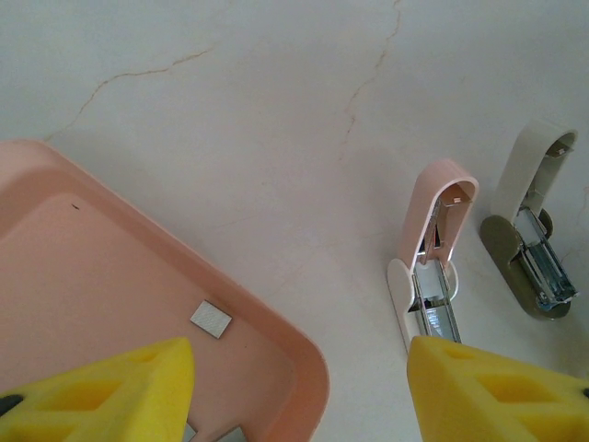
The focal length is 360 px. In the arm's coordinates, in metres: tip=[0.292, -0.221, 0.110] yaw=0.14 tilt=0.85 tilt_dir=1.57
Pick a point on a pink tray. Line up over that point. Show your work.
Pink tray: pixel (276, 322)
Going straight down, the gripper lands at: (273, 362)
Gap right in the image ~ -0.002 m
Gap up in the image ~ 0.014 m
Image right, in the arm's axes = (cos(yaw), sin(yaw)) = (cos(0.14), sin(0.14)) = (0.990, 0.140)
Image up, in the arm's axes = (-sin(yaw), cos(yaw)) = (-0.140, 0.990)
Move = gap right * image right + gap up * image up = -0.002 * (0.990, 0.140) + 0.014 * (-0.140, 0.990) = (-0.004, 0.014) m
New position = tip + move = (0.292, -0.221) + (-0.004, 0.014) = (0.288, -0.207) m
Length of the move = sqrt((-0.004)**2 + 0.014**2) = 0.015 m
Lined up before the move (within 0.02 m)? 0.015 < 0.02, so yes
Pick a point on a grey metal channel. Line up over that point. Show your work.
Grey metal channel: pixel (532, 249)
Going straight down, the gripper lands at: (273, 362)
Gap right in the image ~ 0.139 m
Gap up in the image ~ 0.056 m
Image right, in the arm's axes = (cos(yaw), sin(yaw)) = (cos(0.14), sin(0.14)) = (0.990, 0.140)
Image up, in the arm's axes = (-sin(yaw), cos(yaw)) = (-0.140, 0.990)
Move = gap right * image right + gap up * image up = 0.139 * (0.990, 0.140) + 0.056 * (-0.140, 0.990) = (0.130, 0.075) m
New position = tip + move = (0.292, -0.221) + (0.130, 0.075) = (0.422, -0.146) m
Length of the move = sqrt(0.130**2 + 0.075**2) = 0.150 m
Lined up before the move (within 0.02 m)? 0.150 >= 0.02, so no
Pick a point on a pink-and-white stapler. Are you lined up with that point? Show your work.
Pink-and-white stapler: pixel (433, 276)
Going straight down, the gripper lands at: (273, 362)
Gap right in the image ~ 0.078 m
Gap up in the image ~ 0.039 m
Image right, in the arm's axes = (cos(yaw), sin(yaw)) = (cos(0.14), sin(0.14)) = (0.990, 0.140)
Image up, in the arm's axes = (-sin(yaw), cos(yaw)) = (-0.140, 0.990)
Move = gap right * image right + gap up * image up = 0.078 * (0.990, 0.140) + 0.039 * (-0.140, 0.990) = (0.072, 0.050) m
New position = tip + move = (0.292, -0.221) + (0.072, 0.050) = (0.364, -0.171) m
Length of the move = sqrt(0.072**2 + 0.050**2) = 0.088 m
Lined up (within 0.02 m)? 0.088 >= 0.02, so no
